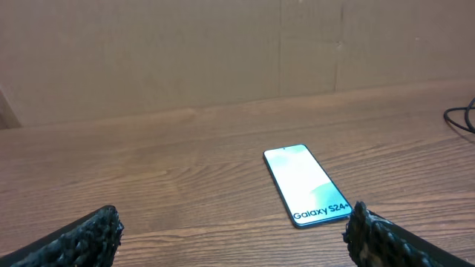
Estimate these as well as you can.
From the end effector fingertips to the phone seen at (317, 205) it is twenty-three centimetres.
